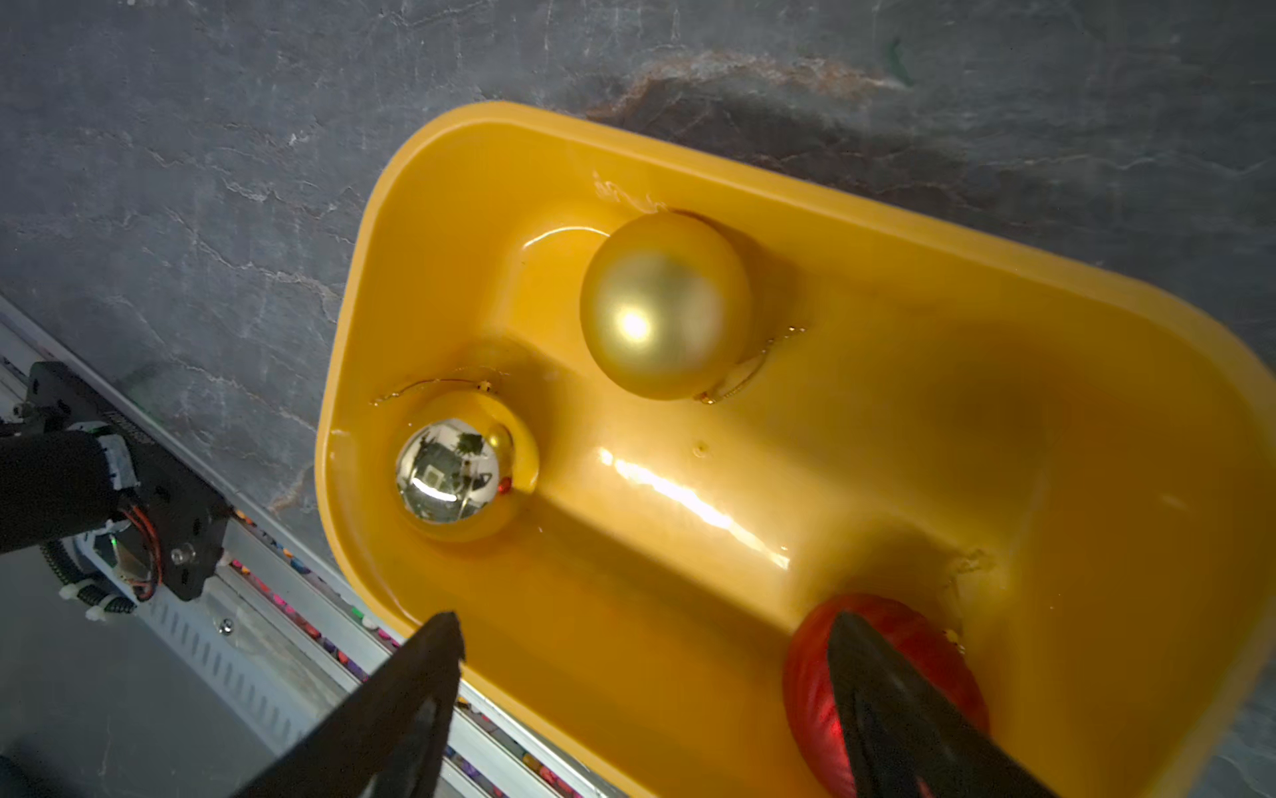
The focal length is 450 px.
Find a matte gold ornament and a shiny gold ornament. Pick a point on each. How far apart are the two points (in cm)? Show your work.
Matte gold ornament: pixel (666, 304), depth ≈ 13.6 cm
Shiny gold ornament: pixel (456, 469), depth ≈ 17.0 cm
Gap across the image ≈ 9.5 cm
Depth gap = 17.0 - 13.6 = 3.4 cm
Total distance = √(gap across the image² + depth gap²) = √(9.5² + 3.4²) = 10.1 cm
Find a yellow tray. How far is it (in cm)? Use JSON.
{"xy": [898, 449], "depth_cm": 16.2}
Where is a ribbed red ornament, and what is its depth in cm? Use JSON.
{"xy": [811, 680], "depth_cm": 14.1}
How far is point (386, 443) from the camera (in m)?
0.185
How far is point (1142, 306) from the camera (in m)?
0.089
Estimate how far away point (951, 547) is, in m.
0.159
